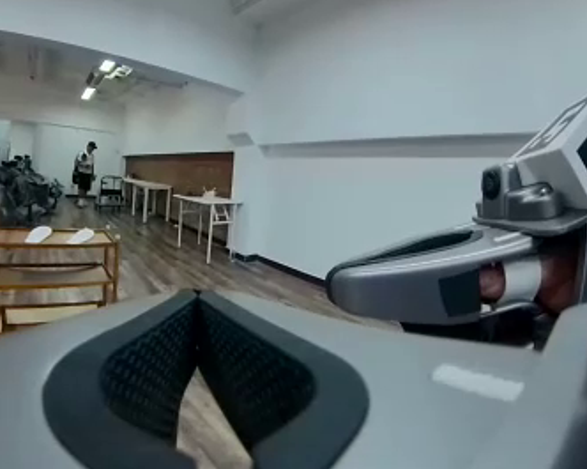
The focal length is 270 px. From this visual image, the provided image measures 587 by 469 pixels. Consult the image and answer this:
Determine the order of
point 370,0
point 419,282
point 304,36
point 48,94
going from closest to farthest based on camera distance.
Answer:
point 419,282 → point 370,0 → point 304,36 → point 48,94

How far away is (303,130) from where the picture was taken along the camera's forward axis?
8.989 ft

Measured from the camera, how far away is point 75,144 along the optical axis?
425.5 centimetres

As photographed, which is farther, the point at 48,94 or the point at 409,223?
the point at 48,94

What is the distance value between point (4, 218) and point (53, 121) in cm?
273.4

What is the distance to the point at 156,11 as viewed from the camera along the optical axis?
1.792 meters

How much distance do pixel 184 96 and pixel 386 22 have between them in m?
3.647

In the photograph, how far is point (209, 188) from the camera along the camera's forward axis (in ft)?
13.312

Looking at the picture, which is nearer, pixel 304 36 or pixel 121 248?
pixel 304 36

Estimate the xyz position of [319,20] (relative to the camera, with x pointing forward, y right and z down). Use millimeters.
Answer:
(2379, 442, -2223)

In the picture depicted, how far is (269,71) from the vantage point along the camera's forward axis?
285.8 cm

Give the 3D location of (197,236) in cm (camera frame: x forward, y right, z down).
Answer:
(424.9, -155.2, 7.2)

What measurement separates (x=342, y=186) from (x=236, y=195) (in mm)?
1382

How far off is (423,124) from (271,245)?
6.827ft

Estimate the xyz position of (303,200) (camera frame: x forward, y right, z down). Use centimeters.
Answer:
(303.1, 11.3, -36.4)

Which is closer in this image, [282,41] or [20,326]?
[20,326]

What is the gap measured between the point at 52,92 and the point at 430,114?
22.253 ft

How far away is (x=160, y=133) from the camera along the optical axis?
15.737ft

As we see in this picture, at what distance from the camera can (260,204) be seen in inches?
131.00

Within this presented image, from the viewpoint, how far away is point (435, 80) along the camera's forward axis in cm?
195.8

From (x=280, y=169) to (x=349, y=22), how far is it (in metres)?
1.774

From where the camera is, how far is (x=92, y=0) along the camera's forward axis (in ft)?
4.232

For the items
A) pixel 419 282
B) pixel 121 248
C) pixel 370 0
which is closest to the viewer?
pixel 419 282
